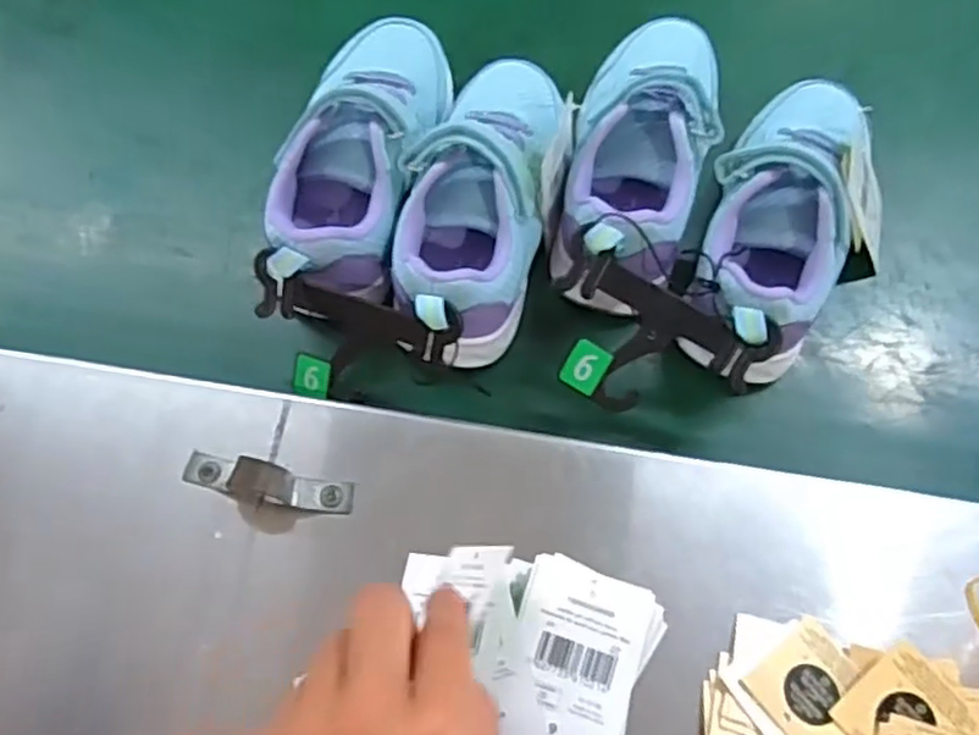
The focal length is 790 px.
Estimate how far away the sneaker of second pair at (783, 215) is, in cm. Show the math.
Endpoints: (785, 89), (783, 374)
Real size ≈ 14.7 cm
Size in pixels = sqrt((785 - 783)^2 + (374 - 89)^2) = 285 px
Depth = focal length * real size / size in pixels = 790 * 14.7 / 285 = 40.7 cm
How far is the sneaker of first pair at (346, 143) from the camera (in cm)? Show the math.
Endpoints: (401, 17), (311, 283)
Real size ≈ 14.9 cm
Size in pixels = sqrt((401 - 311)^2 + (283 - 17)^2) = 281 px
Depth = focal length * real size / size in pixels = 790 * 14.9 / 281 = 41.9 cm
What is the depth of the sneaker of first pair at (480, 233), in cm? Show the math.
Endpoints: (527, 60), (441, 362)
Real size ≈ 16.1 cm
Size in pixels = sqrt((527 - 441)^2 + (362 - 60)^2) = 314 px
Depth = focal length * real size / size in pixels = 790 * 16.1 / 314 = 40.5 cm
